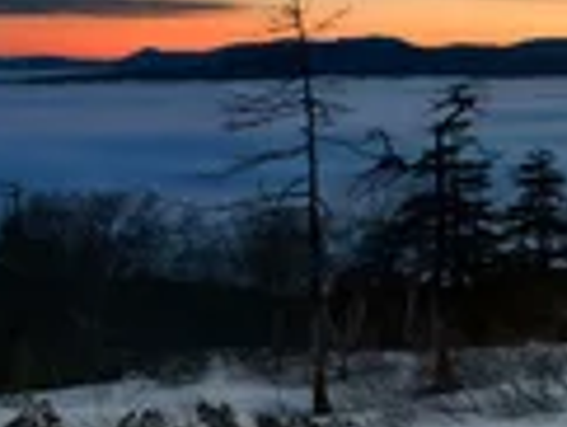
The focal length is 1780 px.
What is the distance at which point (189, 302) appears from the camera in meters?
74.3

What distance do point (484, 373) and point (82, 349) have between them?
19.0 m

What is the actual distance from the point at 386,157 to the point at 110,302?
123 feet

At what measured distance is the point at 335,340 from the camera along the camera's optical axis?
46950 millimetres

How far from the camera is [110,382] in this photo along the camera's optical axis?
1901 inches

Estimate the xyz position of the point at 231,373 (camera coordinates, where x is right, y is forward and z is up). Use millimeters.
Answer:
(-1239, 47707, -4119)

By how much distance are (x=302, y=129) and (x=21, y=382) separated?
14994 millimetres

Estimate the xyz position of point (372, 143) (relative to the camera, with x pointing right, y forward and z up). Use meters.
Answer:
(1.81, 36.97, 1.44)

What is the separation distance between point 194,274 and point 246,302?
8.63 m

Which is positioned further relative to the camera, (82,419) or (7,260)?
(7,260)

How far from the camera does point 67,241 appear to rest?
265 feet

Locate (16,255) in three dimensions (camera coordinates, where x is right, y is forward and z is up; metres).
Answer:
(-10.77, 78.96, -1.74)

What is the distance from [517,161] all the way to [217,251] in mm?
19792

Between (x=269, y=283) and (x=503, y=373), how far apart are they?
25.0 metres

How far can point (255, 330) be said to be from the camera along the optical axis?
6813 centimetres

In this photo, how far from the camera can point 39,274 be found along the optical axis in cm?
7603

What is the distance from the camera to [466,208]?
53423mm

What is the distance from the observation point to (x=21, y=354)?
50.0m

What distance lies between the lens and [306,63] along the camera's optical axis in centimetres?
3485
